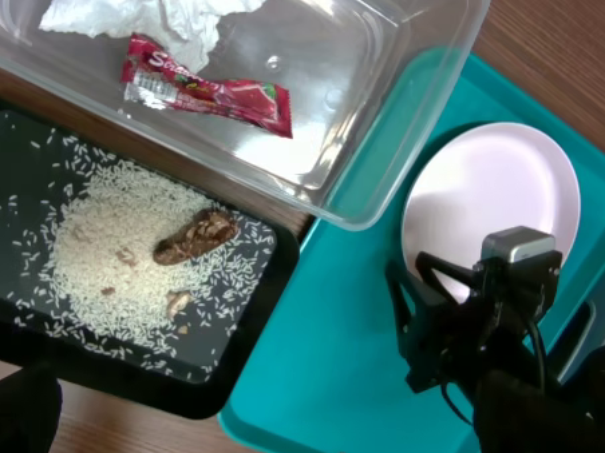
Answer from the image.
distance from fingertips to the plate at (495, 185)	15 inches.
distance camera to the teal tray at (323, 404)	17 inches.
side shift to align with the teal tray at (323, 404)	2 inches to the right.
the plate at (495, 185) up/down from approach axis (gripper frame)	3 inches down.
